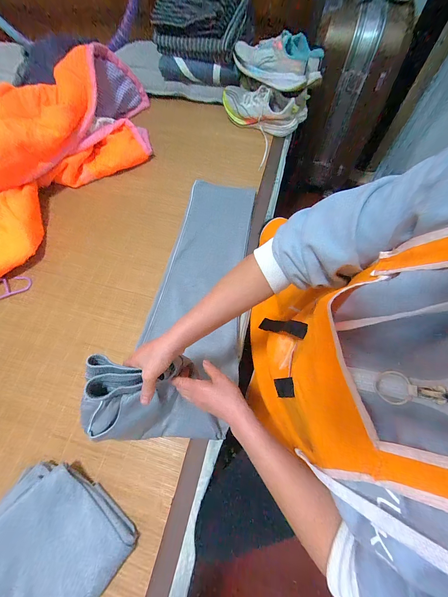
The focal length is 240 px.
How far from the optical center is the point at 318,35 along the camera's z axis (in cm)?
66.2

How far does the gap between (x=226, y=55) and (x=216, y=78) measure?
65mm

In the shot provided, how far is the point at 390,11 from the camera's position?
0.645 metres

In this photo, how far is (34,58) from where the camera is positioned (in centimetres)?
109.6

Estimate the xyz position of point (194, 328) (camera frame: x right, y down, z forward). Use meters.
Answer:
(-0.044, 0.045, 0.363)

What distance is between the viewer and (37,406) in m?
0.579

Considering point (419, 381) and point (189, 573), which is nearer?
point (419, 381)

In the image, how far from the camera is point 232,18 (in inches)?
25.80

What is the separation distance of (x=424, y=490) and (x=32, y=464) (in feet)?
2.351

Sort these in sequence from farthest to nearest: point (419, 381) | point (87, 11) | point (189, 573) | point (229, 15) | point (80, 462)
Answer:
point (87, 11)
point (229, 15)
point (80, 462)
point (189, 573)
point (419, 381)

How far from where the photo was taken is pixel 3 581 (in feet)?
1.442

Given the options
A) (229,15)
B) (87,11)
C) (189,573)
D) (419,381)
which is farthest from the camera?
(87,11)

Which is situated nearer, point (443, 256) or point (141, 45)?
point (443, 256)

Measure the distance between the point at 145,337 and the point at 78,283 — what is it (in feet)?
0.896

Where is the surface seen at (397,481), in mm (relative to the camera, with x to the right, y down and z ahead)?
(111, 118, 155)

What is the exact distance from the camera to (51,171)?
741mm

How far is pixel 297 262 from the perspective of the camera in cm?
29.3

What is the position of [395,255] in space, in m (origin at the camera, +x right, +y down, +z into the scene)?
(0.144, -0.036, 0.203)

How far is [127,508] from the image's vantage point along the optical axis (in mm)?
504

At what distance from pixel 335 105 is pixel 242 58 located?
1.143 feet

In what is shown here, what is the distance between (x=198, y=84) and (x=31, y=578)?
4.549ft

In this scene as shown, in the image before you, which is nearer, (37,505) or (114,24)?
(37,505)

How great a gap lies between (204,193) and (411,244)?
2.064ft
